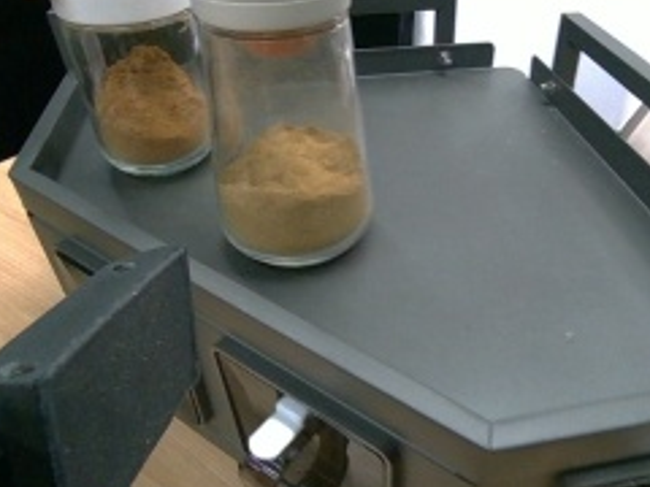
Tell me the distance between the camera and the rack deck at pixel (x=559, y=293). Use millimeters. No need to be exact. The depth is 211 millimetres.
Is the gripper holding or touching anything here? Nothing that can be seen
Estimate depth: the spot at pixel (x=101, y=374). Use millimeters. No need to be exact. Depth: 73 millimetres.
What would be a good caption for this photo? Two glass spice jars on a dark grey rack
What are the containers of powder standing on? They are standing on a dark grey tray-like surface with raised edges.
